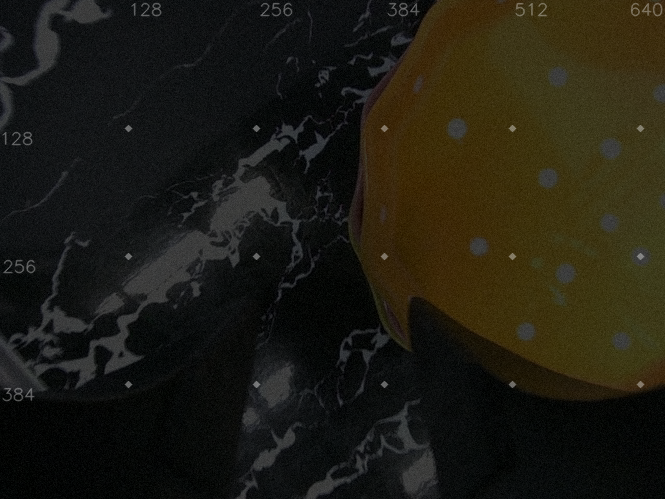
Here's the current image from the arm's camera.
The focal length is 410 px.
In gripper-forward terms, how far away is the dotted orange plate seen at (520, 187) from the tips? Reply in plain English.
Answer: 5.1 centimetres.
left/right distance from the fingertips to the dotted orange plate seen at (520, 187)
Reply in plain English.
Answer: It comes to 8.0 centimetres right.
